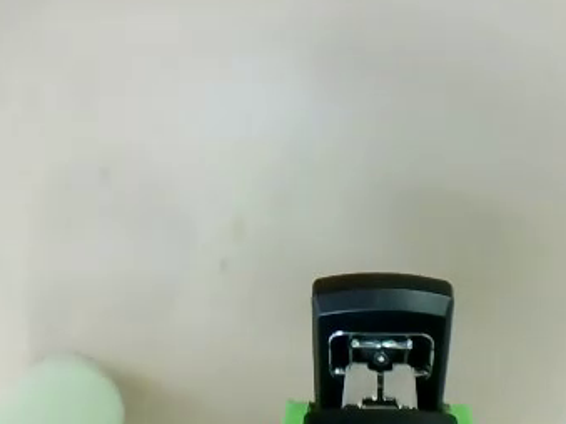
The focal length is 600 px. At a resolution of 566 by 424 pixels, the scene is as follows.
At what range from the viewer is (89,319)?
1.107 feet

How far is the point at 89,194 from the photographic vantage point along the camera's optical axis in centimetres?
32.2

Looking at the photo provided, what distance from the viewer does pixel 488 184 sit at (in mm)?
297

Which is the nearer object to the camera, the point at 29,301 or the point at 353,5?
the point at 353,5

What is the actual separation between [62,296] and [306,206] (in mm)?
153

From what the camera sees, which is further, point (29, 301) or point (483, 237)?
point (29, 301)

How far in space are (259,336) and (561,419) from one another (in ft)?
0.615

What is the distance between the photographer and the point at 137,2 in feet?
0.980

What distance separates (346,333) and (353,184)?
0.184 meters

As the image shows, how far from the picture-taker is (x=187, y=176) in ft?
1.029

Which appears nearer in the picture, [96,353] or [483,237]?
[483,237]

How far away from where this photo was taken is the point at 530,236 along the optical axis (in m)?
0.300

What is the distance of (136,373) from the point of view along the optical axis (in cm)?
34.1

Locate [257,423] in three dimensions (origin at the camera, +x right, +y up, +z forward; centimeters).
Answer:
(-1.6, -12.3, 33.8)

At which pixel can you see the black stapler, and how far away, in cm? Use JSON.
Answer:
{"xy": [381, 346], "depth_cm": 12.6}

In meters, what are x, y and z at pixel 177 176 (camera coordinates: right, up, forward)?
(-0.055, 0.019, 0.314)

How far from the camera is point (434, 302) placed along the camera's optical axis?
12.3cm

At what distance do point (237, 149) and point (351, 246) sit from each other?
0.253 ft
